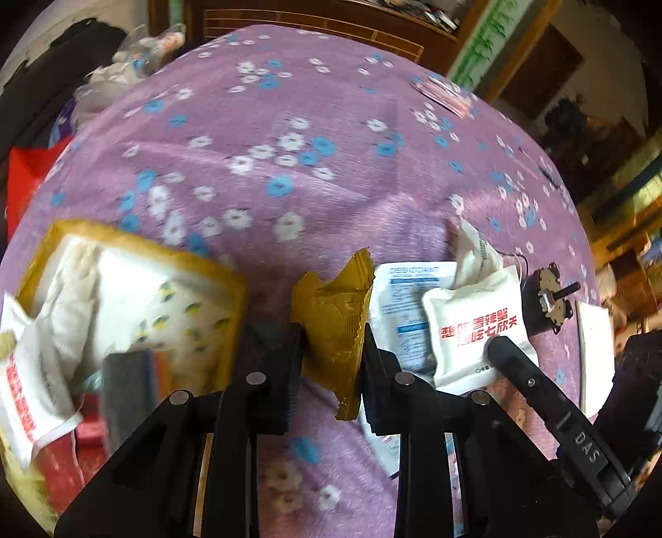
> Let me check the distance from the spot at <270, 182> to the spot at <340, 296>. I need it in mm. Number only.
133
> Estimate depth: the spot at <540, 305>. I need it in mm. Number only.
152
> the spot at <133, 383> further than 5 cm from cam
yes
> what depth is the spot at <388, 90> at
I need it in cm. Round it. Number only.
30
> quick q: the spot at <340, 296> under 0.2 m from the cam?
yes
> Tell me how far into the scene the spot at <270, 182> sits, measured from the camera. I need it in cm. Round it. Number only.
19
